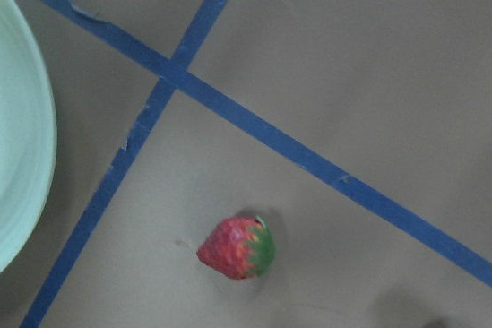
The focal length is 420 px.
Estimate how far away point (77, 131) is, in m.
0.214
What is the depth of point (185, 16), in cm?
19.9
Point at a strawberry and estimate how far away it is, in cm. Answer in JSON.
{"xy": [237, 250], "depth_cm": 19.1}
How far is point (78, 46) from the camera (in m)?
0.207
